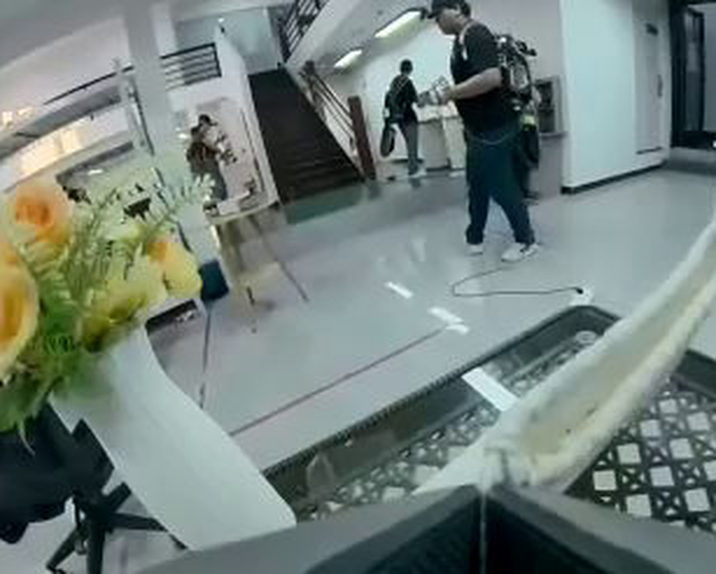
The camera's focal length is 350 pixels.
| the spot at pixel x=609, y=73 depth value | 307.6cm. |
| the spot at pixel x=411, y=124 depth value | 441.0cm. |
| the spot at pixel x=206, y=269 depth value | 321.4cm. |
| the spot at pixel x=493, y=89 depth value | 182.8cm. |
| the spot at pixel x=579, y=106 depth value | 308.8cm. |
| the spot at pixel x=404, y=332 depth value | 185.7cm. |
